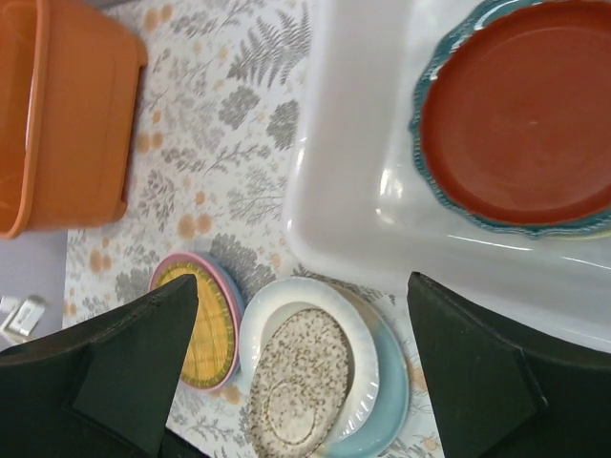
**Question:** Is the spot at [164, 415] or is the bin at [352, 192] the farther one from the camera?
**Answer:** Probably the bin at [352, 192].

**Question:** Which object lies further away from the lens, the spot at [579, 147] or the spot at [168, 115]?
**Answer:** I'd go with the spot at [168, 115].

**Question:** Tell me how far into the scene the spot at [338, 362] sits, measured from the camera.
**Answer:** Close to 39.9 centimeters.

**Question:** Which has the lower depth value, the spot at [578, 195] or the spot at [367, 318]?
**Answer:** I'd say the spot at [578, 195].

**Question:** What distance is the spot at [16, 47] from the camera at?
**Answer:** It's about 66.1 centimeters away.

